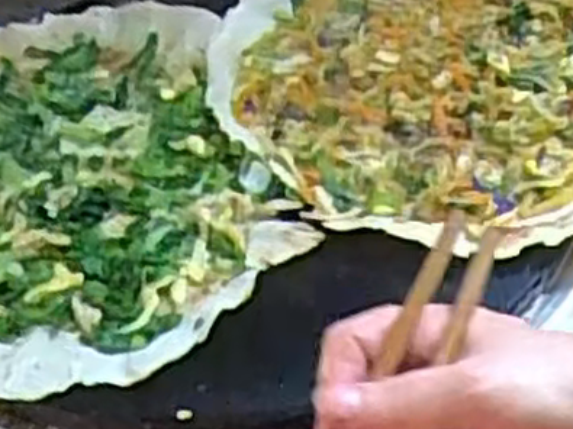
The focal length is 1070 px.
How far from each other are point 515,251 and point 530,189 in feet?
0.118

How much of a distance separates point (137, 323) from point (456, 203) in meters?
0.171

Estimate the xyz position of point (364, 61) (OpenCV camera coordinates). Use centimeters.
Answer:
(4.7, -9.1, 63.9)

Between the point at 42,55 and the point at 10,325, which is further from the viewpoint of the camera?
the point at 42,55

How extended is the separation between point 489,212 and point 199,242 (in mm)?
150

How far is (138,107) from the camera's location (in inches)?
25.40

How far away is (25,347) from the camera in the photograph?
523 millimetres

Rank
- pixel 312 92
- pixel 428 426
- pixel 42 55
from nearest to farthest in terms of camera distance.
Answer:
pixel 428 426 < pixel 312 92 < pixel 42 55

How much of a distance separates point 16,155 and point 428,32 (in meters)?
0.251

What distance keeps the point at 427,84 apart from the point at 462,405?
0.278 meters

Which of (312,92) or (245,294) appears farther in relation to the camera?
(312,92)

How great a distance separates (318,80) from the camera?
63.2 centimetres

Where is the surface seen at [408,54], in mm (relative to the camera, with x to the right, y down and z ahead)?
(73, -96, 638)

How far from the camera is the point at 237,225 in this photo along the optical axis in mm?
563

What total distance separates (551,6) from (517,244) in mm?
193

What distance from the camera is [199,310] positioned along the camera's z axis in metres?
0.525

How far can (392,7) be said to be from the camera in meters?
0.678

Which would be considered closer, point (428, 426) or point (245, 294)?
point (428, 426)

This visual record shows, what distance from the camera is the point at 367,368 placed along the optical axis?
15.70 inches

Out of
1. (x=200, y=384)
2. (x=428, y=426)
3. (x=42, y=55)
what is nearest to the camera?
(x=428, y=426)

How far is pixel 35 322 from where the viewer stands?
0.537m

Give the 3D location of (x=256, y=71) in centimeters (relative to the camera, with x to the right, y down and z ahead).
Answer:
(-1.7, -8.5, 64.1)

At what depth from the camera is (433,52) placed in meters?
0.632
